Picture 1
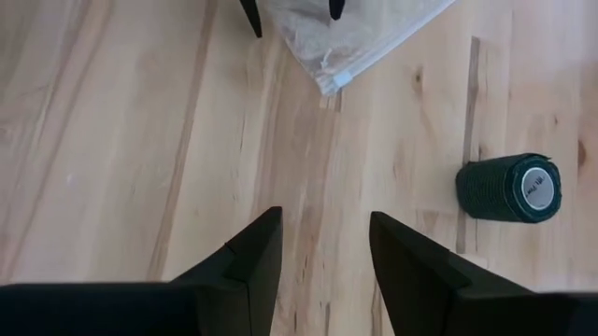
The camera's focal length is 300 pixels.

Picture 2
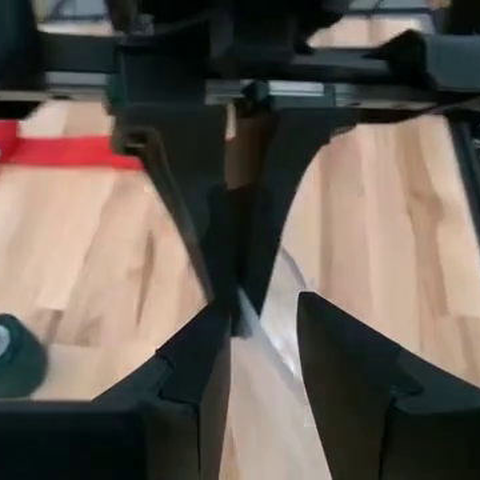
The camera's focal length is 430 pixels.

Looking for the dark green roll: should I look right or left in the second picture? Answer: Left.
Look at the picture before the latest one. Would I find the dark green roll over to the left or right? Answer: Right.
